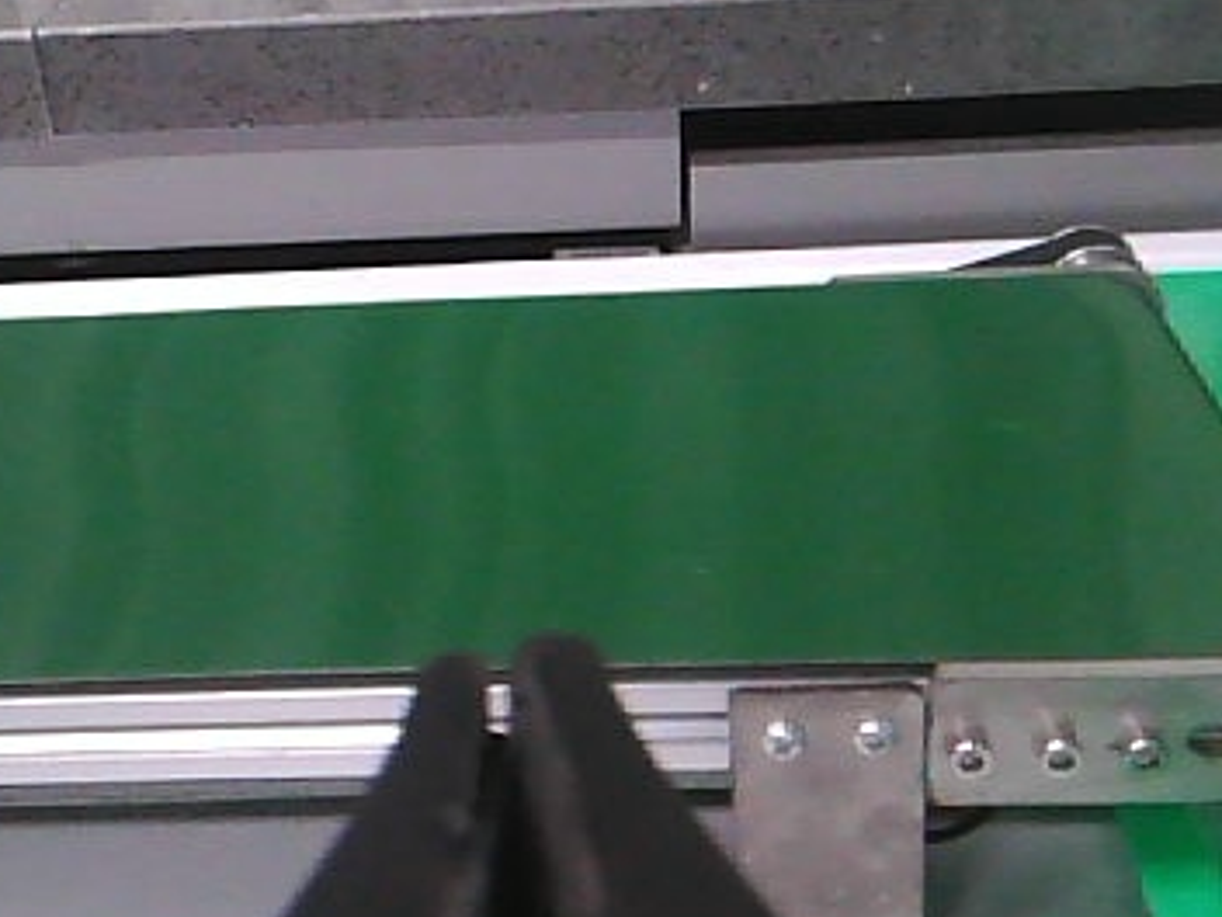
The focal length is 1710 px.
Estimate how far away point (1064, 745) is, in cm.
29.2
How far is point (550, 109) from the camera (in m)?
0.591
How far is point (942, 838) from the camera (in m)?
0.320
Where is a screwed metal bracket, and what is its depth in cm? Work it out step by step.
Position in the image: (831, 758)
Endpoints: (737, 835), (921, 835)
Apparent size = 921 - 737 = 184 px
True size ≈ 3.2 cm
Distance from the camera = focal length × true size / apparent size = 1710 × 3.2 / 184 = 29.7 cm
